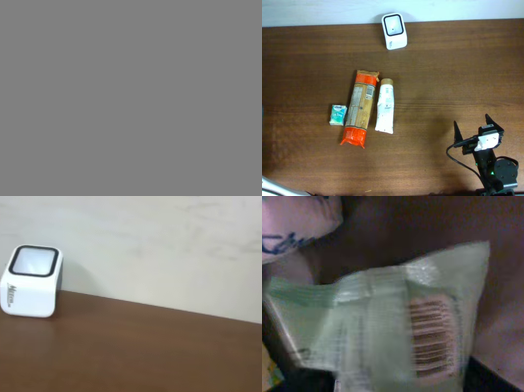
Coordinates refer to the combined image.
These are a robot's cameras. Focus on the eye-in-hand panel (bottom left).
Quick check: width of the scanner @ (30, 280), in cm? around 9.4cm
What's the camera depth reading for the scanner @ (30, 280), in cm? around 51.2cm
